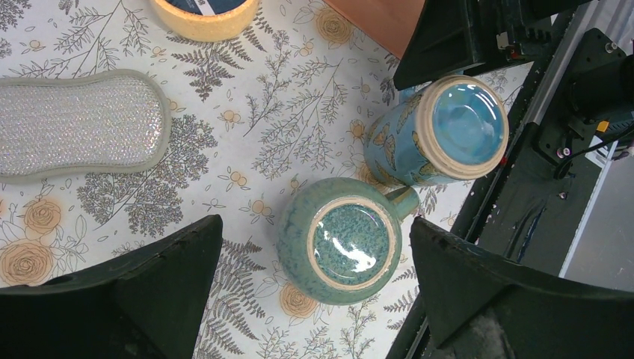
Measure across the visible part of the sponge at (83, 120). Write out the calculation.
Actual size ≈ 8.2 cm
Edges: (80, 78), (87, 172)
Size in the image = sqrt((87 - 80)^2 + (172 - 78)^2) = 94 px
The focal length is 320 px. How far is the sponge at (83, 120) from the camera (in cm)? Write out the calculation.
Distance = focal length * actual size / size in the image = 320 * 8.2 / 94 = 27.9 cm
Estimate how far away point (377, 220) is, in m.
0.254
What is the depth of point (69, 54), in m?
0.289
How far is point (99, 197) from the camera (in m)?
0.285
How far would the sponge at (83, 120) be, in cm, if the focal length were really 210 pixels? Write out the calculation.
Distance = focal length * actual size / size in the image = 210 * 8.2 / 94 = 18.3 cm
